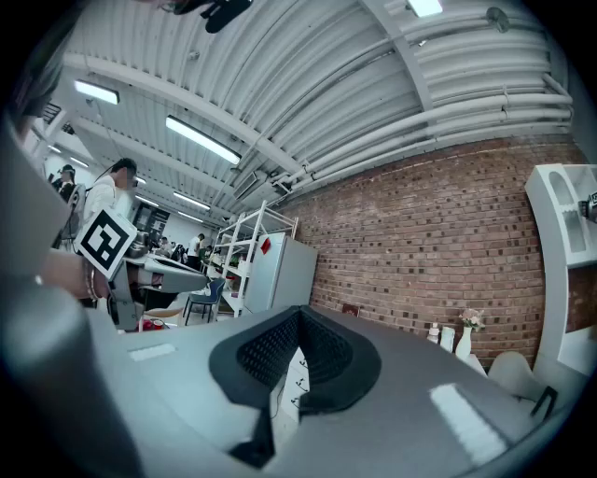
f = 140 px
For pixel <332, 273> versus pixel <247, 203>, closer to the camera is pixel <332, 273>.
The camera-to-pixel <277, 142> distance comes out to 5.9ft.
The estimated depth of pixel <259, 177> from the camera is 7.6ft.
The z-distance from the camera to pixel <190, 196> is 12.6ft.
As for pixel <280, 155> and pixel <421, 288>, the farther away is pixel <280, 155>.
